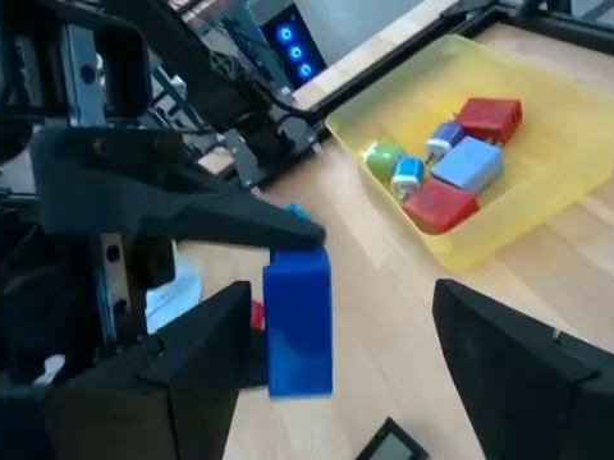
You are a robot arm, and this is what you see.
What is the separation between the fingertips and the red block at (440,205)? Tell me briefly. That's about 0.305 m.
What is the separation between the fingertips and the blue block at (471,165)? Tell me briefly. That's about 0.335 m.
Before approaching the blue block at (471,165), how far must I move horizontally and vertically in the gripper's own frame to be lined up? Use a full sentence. It's 0.145 m to the right and 0.029 m down in the gripper's frame.
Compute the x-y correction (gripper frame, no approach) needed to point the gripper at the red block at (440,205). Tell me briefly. Go 0.112 m to the right and 0.061 m down.
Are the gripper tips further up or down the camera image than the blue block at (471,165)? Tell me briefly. The gripper tips are further down in the camera image.
